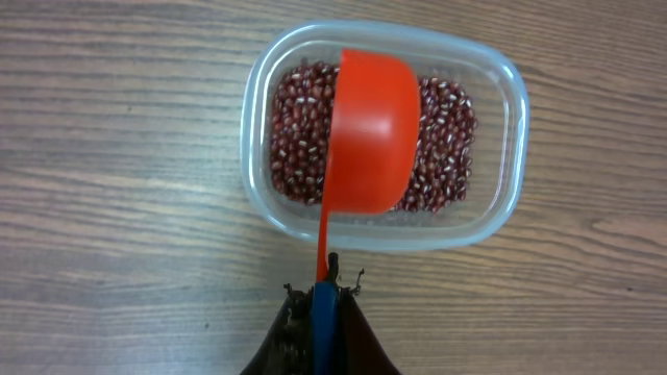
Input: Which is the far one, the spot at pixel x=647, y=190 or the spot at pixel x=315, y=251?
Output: the spot at pixel x=647, y=190
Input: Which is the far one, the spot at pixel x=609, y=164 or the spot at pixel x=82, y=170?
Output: the spot at pixel x=609, y=164
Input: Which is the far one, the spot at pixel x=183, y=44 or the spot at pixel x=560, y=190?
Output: the spot at pixel x=560, y=190
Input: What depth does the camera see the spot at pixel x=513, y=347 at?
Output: about 29 centimeters
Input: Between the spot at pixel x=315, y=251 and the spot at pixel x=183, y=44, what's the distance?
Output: about 17 centimeters
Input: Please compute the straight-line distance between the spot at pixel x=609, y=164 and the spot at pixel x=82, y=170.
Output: about 42 centimeters
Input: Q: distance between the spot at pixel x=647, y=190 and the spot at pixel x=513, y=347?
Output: about 19 centimeters
